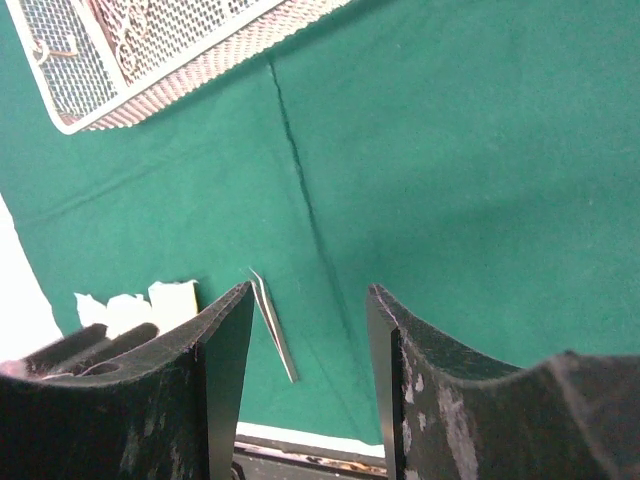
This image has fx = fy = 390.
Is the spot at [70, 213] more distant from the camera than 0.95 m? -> No
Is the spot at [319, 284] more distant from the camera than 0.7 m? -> No
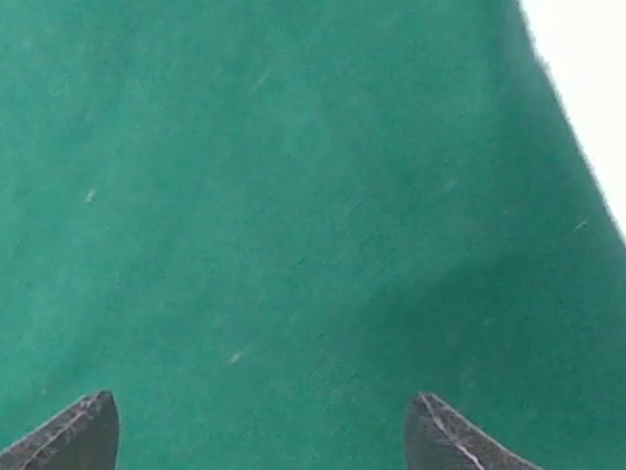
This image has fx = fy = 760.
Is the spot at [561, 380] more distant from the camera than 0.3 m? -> No
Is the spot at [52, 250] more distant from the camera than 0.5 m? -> No
